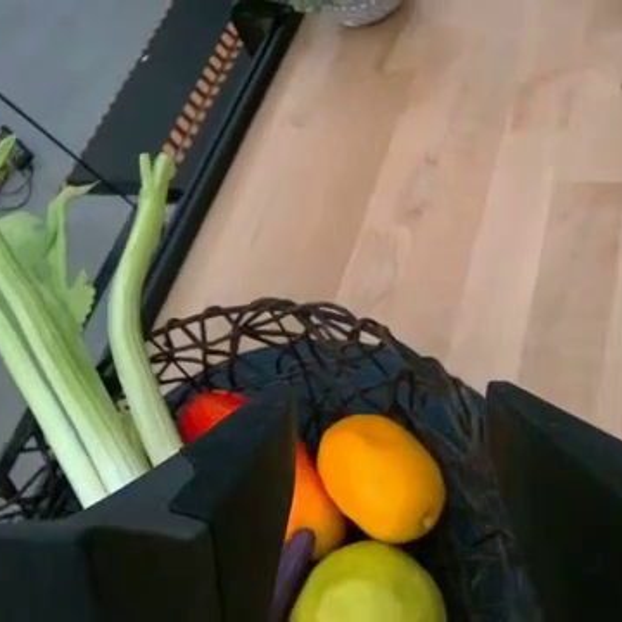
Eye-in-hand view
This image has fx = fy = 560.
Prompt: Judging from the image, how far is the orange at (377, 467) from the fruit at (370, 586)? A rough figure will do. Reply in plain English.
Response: As the crow flies, the orange at (377, 467) to the fruit at (370, 586) is 6 cm.

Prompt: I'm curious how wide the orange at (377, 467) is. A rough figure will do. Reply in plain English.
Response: The true width of the orange at (377, 467) is 7 cm.

